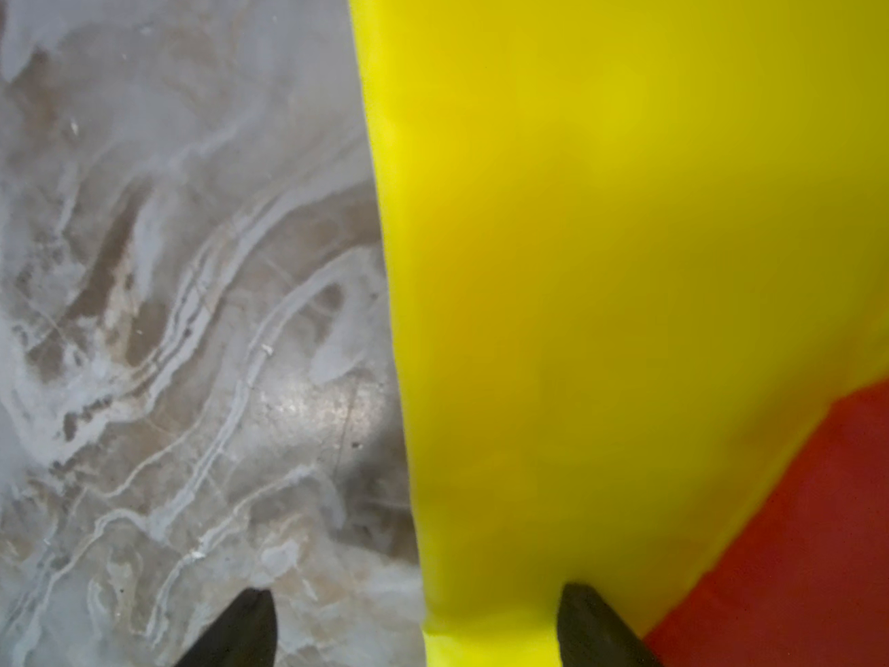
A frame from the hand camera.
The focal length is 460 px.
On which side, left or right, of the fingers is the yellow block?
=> The answer is right.
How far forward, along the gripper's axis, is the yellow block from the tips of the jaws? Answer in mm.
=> Estimated 9 millimetres.
